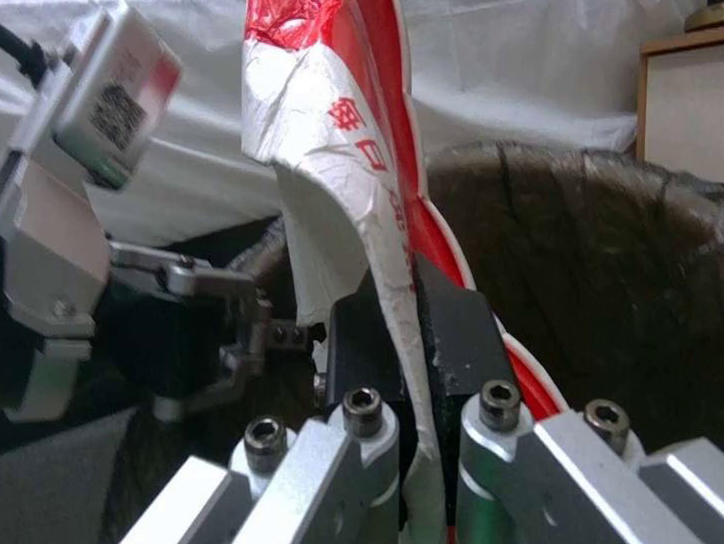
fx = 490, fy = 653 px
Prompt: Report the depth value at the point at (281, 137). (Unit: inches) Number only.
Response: 5.1

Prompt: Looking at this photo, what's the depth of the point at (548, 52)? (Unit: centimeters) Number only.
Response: 73.5

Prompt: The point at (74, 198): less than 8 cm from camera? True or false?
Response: False

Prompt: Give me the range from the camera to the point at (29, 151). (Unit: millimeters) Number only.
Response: 176

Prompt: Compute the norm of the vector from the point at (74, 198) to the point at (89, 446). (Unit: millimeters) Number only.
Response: 447

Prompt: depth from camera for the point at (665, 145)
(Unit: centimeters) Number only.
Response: 75.1

